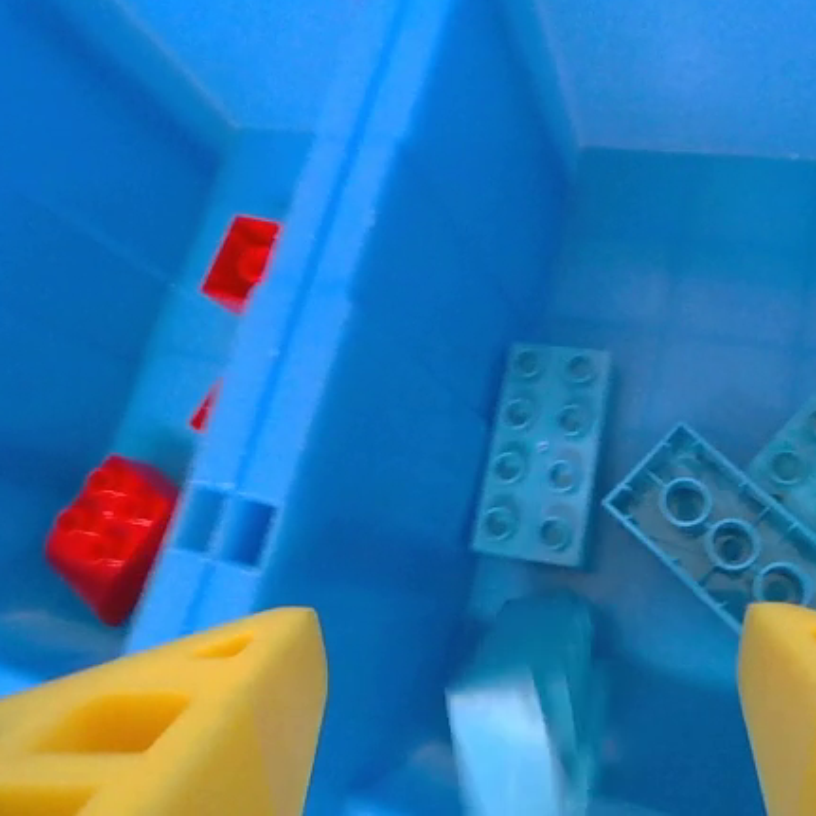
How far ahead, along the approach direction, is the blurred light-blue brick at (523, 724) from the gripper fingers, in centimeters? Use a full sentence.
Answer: The forward distance from the fingertips along the gripper's pointing direction to the blurred light-blue brick at (523, 724) is 3.0cm.
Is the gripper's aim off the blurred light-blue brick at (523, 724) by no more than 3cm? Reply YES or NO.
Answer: NO
